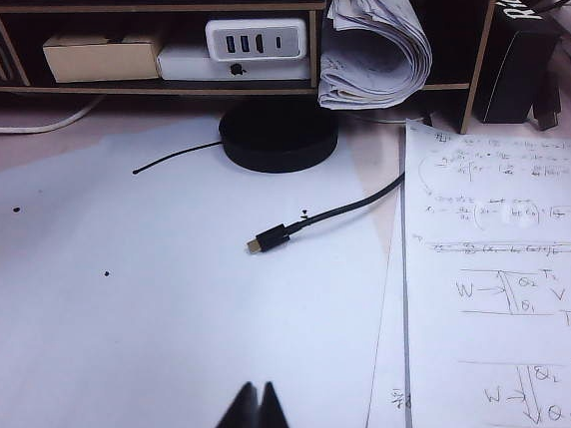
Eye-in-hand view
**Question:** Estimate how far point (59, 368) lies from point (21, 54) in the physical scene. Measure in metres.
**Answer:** Estimated: 0.273 metres.

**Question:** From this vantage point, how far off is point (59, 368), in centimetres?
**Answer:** It's roughly 23.2 centimetres from the lens.

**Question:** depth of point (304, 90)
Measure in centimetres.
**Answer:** It's about 37.0 centimetres away.

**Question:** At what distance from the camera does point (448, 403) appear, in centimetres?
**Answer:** Estimated at 20.5 centimetres.

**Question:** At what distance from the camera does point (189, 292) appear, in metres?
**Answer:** Close to 0.265 metres.

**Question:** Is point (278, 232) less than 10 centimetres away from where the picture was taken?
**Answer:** no

